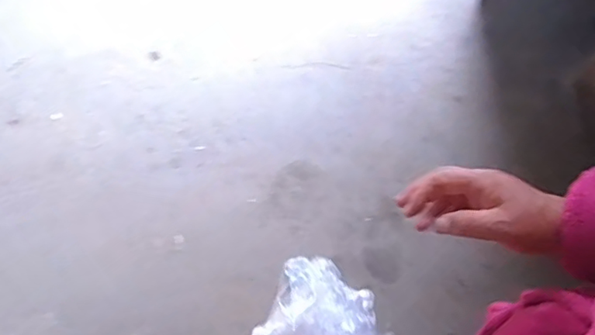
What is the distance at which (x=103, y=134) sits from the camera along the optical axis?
1562mm

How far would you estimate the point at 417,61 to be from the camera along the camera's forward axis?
5.100 feet

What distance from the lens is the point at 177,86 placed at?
162.5 cm

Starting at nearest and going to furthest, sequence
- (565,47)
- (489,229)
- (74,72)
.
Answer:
(489,229) → (565,47) → (74,72)

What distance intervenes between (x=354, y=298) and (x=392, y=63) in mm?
1153

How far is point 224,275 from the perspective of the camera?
1437 millimetres

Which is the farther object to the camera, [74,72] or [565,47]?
[74,72]

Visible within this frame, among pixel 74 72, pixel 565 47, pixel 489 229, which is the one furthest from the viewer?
pixel 74 72

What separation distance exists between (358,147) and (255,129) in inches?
11.72

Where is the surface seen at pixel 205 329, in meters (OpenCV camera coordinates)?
(-0.220, 0.401, 1.396)

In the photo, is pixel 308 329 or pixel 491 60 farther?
pixel 491 60

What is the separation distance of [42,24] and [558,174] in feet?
5.24

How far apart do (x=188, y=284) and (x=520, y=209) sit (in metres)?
1.13

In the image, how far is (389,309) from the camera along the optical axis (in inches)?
54.16

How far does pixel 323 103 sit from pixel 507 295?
2.353ft

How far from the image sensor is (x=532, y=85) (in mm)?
1506

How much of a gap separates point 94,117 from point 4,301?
514 mm

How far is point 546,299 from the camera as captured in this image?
442 millimetres

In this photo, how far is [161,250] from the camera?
1467mm

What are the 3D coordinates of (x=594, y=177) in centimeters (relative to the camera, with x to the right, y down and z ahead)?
(25.7, 0.9, 44.6)

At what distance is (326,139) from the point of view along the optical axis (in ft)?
5.17

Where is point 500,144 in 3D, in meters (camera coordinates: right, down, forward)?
(0.584, -0.066, 1.513)

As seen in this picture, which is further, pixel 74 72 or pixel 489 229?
pixel 74 72
